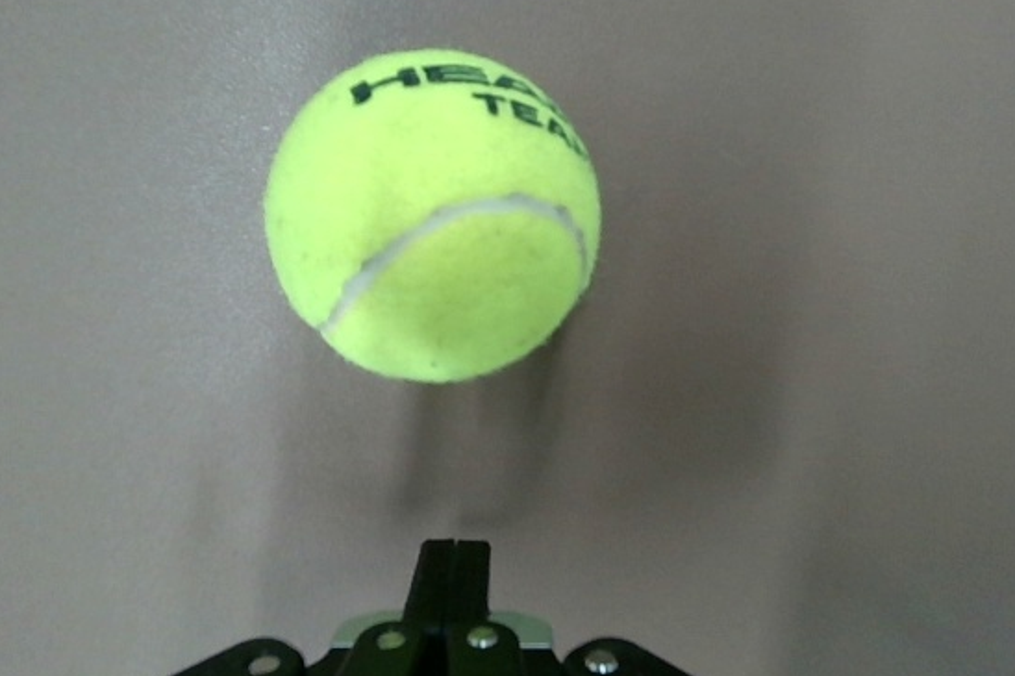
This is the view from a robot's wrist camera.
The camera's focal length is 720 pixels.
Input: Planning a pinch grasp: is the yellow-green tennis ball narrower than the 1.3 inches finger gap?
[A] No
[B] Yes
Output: A
